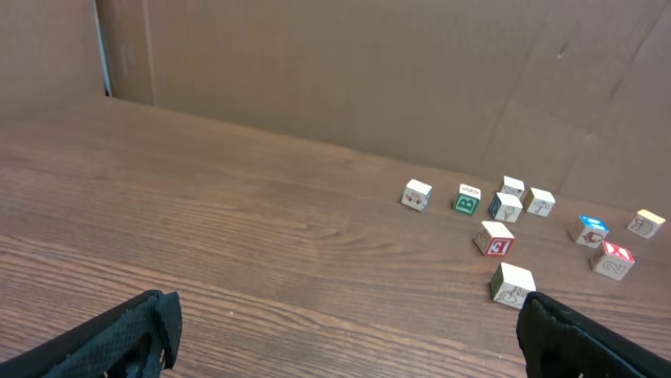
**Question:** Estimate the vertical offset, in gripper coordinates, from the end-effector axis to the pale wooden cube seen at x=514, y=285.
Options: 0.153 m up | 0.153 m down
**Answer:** 0.153 m down

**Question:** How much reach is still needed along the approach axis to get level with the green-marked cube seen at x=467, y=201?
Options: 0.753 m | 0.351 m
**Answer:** 0.351 m

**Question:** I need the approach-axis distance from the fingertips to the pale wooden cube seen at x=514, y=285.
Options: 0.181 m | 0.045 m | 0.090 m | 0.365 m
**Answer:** 0.181 m

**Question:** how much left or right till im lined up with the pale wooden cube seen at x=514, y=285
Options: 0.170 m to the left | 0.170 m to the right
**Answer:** 0.170 m to the right

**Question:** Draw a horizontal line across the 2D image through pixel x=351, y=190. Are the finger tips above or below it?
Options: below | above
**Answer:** below

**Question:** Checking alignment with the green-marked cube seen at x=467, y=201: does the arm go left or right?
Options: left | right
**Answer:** right

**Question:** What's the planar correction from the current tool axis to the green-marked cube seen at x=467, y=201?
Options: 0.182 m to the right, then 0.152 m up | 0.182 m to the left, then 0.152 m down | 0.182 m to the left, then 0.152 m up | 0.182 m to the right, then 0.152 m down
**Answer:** 0.182 m to the right, then 0.152 m down

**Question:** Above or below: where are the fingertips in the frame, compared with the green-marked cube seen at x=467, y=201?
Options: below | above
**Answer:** below

